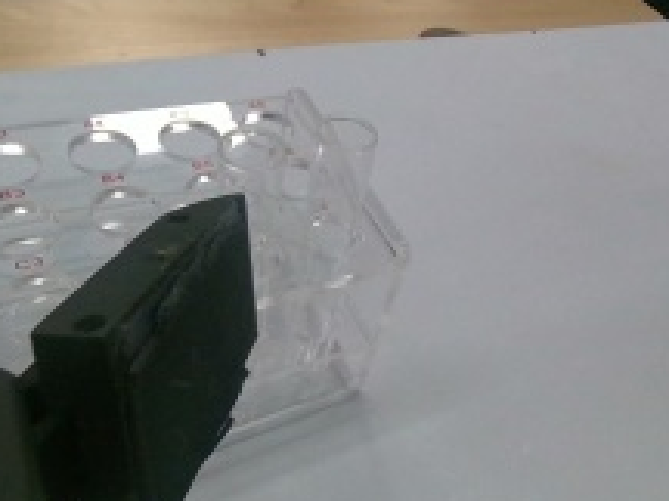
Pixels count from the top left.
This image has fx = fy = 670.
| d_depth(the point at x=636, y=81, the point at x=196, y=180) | 0.23 m. |
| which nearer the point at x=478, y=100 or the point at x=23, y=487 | The point at x=23, y=487. |
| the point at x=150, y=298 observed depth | 0.07 m. |
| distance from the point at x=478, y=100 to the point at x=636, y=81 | 0.13 m. |
